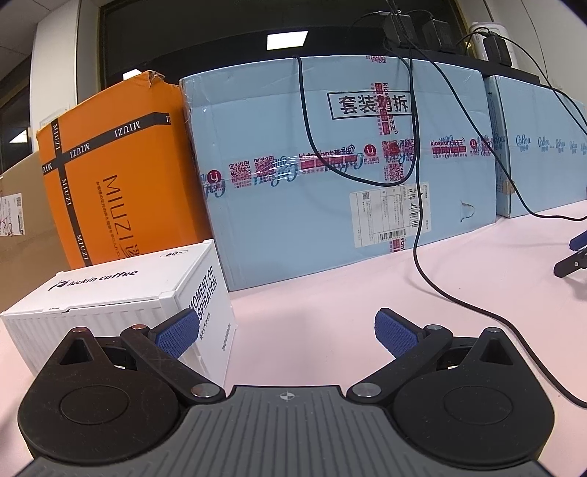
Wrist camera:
Input: In terms of distance to the camera, which is greater: the point at (85, 161) or the point at (466, 107)?
Output: The point at (466, 107).
Input: In terms of distance to the camera, which is greater: the point at (155, 43) or the point at (396, 288)?
Output: The point at (155, 43).
Input: In terms of distance to the camera, which is greater: the point at (305, 197) or the point at (332, 311)?
Output: The point at (305, 197).
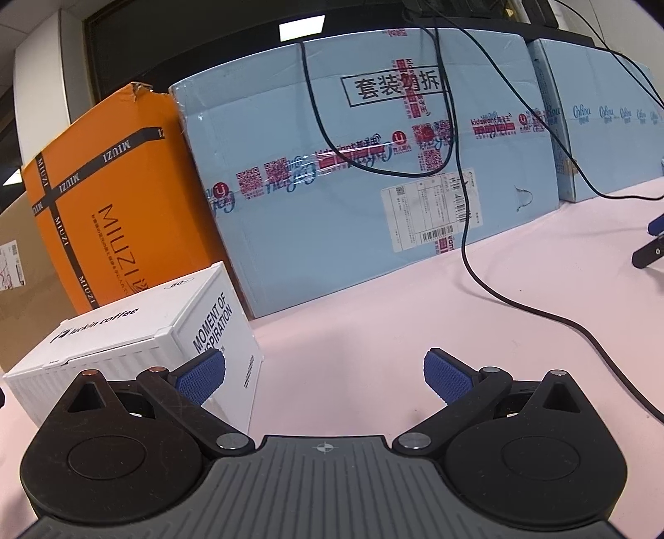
Input: In terms of distance to the camera, which is greater: the point at (259, 201) or the point at (385, 20)?
Output: The point at (385, 20).
Input: In terms of distance to the camera, which is greater: the point at (106, 384) or the point at (253, 271)?
Output: The point at (253, 271).
Input: In terms of distance to the camera, which is greater: the point at (301, 336) or the point at (185, 366)?
Output: The point at (301, 336).
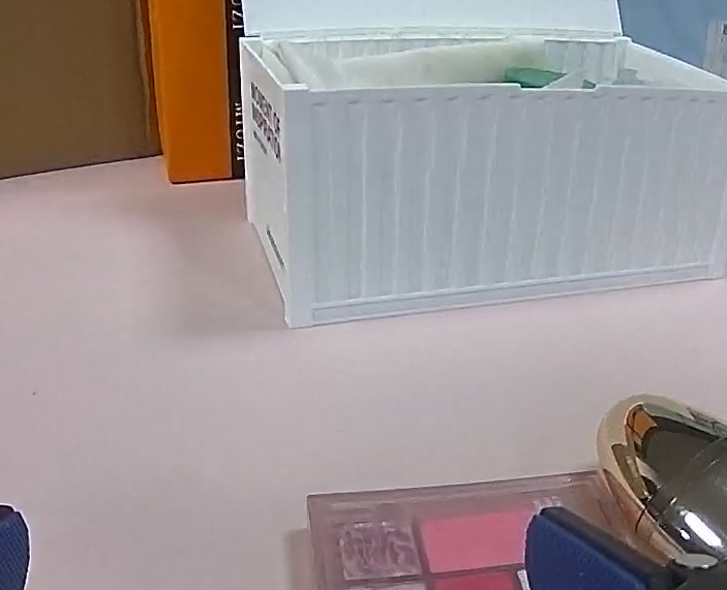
Input: In terms of distance to the camera, which is greater: the point at (587, 74) or the point at (708, 300)?
Output: The point at (587, 74).
Input: In terms of distance to the camera, which is greater: the point at (310, 529) or the point at (443, 103)?
Output: The point at (443, 103).
Input: In terms of distance to the camera, which is greater: the point at (605, 379) or the point at (132, 219)?
Output: The point at (132, 219).
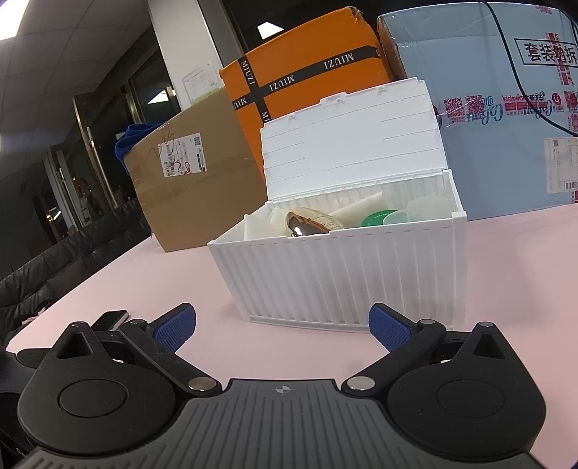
Input: In terms of distance to the camera, which is greater: the point at (216, 60) or the point at (163, 426)?
Output: The point at (216, 60).
Input: In terms of distance to the camera, which is greater: the point at (446, 254) or the point at (100, 344)?
Output: The point at (446, 254).
Input: In terms of distance to the camera, which is greater: the point at (137, 275) or the point at (79, 197)?
Output: The point at (79, 197).
